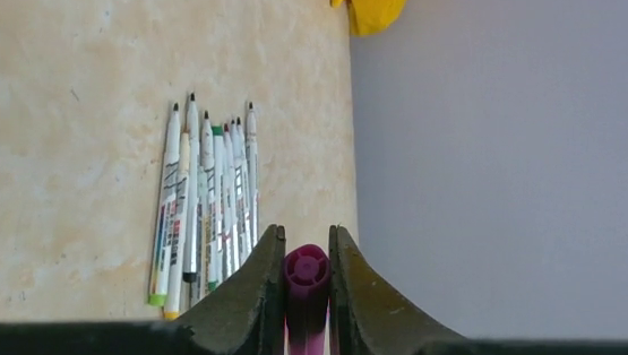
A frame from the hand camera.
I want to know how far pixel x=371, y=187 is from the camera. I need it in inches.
32.1 in
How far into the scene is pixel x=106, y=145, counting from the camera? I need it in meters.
0.281 m
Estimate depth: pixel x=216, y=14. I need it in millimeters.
390 mm
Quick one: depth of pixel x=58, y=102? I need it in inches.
9.8 in
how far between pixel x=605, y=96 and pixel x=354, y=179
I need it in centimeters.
36.7 cm
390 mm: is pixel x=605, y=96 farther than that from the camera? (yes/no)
yes
